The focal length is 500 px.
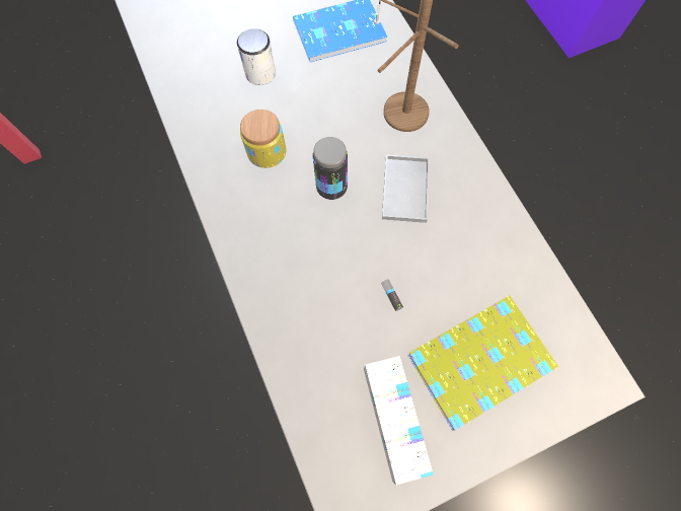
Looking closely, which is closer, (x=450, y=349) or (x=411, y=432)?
(x=411, y=432)

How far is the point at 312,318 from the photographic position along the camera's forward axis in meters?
1.020

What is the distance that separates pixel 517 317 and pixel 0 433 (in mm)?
1547

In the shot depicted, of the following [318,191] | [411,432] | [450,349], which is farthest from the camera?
[318,191]

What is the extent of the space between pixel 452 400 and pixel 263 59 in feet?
2.746

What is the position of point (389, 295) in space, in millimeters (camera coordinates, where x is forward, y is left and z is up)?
(1019, -100, -81)

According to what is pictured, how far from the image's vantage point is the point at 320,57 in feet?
4.066

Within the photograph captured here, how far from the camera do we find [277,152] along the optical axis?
109.6cm

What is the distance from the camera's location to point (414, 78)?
1.059m

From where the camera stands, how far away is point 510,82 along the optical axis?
1.977m

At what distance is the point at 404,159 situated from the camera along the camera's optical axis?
1.138 m

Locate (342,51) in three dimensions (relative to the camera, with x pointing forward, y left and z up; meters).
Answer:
(1.244, -0.005, 0.505)

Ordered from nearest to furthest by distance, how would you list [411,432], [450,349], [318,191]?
[411,432] < [450,349] < [318,191]

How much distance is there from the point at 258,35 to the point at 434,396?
2.827 ft

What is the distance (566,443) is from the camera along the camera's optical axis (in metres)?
1.516

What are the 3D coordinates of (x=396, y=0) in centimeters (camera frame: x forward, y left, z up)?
(212.7, -24.0, 108.0)

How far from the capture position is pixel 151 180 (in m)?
1.840

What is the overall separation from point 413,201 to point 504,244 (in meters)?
0.215

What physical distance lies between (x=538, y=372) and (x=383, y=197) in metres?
0.473

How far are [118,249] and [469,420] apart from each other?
134.0 centimetres

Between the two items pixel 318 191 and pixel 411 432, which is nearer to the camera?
pixel 411 432

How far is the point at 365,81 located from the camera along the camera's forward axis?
1221mm
